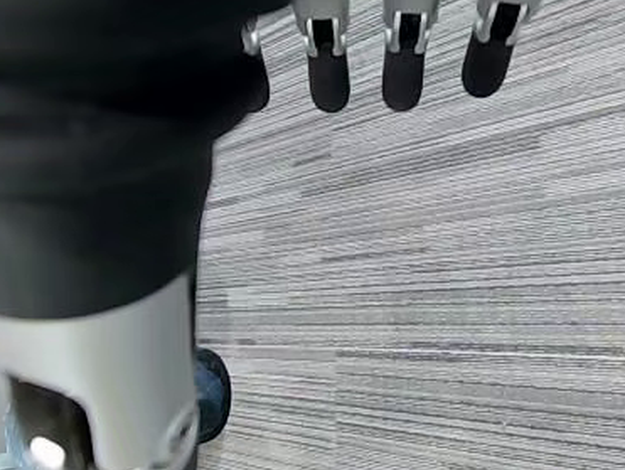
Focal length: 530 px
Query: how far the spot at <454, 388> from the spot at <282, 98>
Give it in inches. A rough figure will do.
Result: 22 in
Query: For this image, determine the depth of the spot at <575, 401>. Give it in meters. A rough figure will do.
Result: 0.62 m
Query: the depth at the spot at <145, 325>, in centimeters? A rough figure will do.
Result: 7 cm
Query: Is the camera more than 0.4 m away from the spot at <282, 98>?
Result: Yes
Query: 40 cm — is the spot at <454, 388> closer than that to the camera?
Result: No
